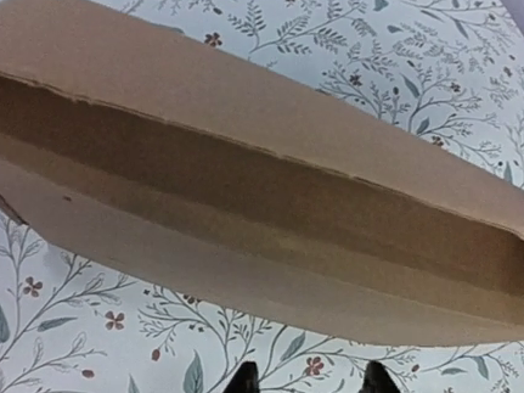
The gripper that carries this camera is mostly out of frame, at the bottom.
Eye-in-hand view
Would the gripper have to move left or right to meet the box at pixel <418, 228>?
Right

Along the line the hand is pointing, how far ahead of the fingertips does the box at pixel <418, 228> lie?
0.057 m

